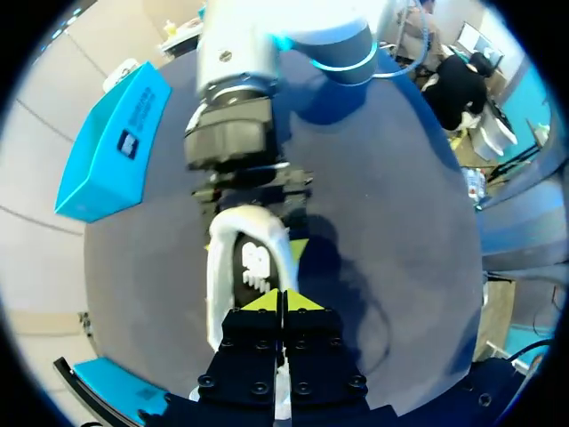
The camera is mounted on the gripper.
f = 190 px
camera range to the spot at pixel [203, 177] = 293 millimetres
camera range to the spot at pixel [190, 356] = 225 millimetres
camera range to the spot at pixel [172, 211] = 287 millimetres
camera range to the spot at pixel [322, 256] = 241 millimetres
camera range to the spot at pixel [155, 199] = 299 millimetres
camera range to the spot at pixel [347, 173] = 262 millimetres
